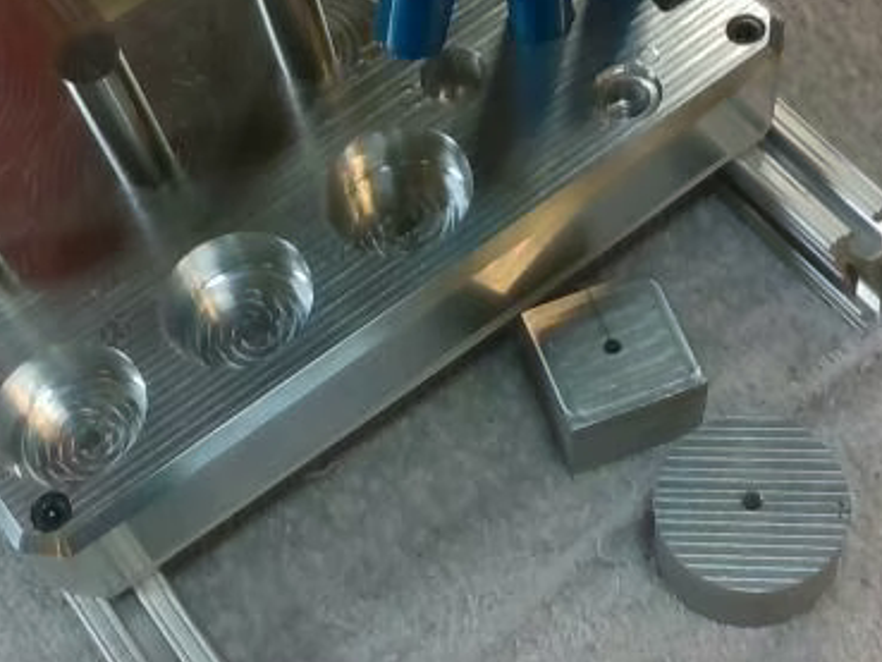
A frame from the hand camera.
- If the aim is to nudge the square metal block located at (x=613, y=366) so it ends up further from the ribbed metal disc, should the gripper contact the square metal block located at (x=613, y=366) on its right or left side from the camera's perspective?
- Right.
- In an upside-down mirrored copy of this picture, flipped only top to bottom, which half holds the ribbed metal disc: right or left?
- Right.
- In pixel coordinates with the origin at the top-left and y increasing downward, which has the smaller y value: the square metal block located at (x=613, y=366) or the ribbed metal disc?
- The square metal block.
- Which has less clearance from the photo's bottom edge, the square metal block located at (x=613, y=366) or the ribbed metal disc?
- The ribbed metal disc.
